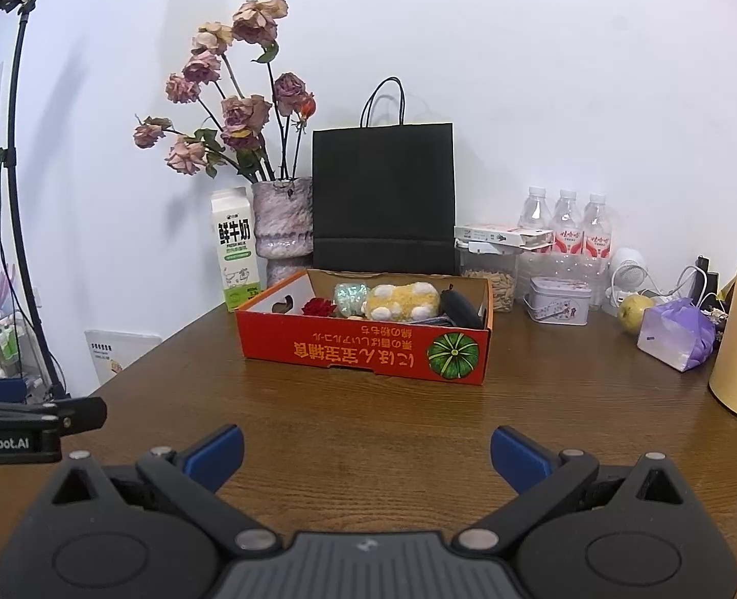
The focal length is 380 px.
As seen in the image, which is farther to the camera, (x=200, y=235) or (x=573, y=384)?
(x=200, y=235)

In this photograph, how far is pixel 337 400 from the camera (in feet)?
1.340

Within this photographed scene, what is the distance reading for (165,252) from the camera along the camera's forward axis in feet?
2.997

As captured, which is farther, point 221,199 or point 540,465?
point 221,199

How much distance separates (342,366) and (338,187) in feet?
1.093

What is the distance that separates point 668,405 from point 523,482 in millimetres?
409

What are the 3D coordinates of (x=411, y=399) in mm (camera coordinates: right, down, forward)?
(48, 109, 404)

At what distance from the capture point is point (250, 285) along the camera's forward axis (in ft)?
2.332

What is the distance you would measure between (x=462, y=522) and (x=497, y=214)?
0.598 metres

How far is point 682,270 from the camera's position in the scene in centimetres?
61.5

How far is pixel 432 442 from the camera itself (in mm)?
333

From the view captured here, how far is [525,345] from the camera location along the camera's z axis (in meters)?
0.523

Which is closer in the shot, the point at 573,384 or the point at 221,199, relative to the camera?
the point at 573,384

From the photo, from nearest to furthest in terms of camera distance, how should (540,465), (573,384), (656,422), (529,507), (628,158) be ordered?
1. (529,507)
2. (540,465)
3. (656,422)
4. (573,384)
5. (628,158)

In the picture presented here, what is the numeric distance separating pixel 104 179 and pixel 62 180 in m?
0.266

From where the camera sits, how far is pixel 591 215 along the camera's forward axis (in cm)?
63.0

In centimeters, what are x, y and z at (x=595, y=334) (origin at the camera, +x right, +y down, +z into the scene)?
(37.6, 5.0, 54.8)

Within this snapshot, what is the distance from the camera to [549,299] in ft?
1.930

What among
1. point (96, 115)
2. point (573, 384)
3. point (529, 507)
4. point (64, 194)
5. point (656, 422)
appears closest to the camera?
point (529, 507)

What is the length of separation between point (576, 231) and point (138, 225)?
106.6cm

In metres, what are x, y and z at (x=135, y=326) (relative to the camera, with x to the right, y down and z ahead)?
(-0.730, 0.067, 1.026)

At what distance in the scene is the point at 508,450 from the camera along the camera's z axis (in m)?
0.112

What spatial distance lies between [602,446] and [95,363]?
1496 mm
